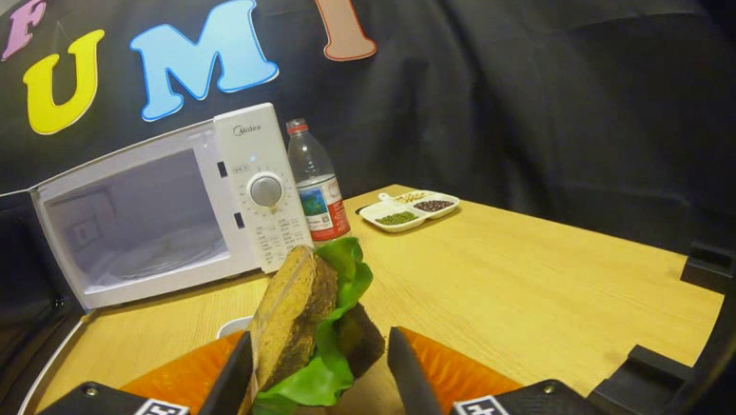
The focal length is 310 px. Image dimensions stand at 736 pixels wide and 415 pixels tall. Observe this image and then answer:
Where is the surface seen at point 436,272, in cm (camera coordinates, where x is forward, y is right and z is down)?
(33.2, 7.8, 8.1)

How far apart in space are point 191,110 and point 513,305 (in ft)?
2.376

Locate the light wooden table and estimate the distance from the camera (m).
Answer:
(542, 286), 0.255 m

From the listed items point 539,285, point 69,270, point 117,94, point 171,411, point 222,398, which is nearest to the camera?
point 171,411

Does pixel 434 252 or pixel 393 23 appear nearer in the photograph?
pixel 434 252

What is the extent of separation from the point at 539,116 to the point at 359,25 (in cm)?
50.5

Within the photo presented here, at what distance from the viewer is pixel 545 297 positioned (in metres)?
0.237

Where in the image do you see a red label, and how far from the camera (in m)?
(328, 221), 0.423 m

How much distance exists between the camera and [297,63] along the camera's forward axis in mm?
648

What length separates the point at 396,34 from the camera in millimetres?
709

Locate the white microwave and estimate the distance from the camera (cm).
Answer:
[171, 205], 36.4 cm

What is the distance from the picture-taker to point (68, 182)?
279mm

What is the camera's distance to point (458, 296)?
0.913 feet

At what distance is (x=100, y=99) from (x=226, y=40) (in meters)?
0.362

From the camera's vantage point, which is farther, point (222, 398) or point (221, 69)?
point (221, 69)

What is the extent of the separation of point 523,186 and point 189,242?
28.18 inches

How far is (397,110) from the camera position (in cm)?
75.8

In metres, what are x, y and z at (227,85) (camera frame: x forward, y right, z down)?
(0.606, -0.308, -0.324)

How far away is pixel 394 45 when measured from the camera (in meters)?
0.715

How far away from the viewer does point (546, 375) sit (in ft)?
0.507
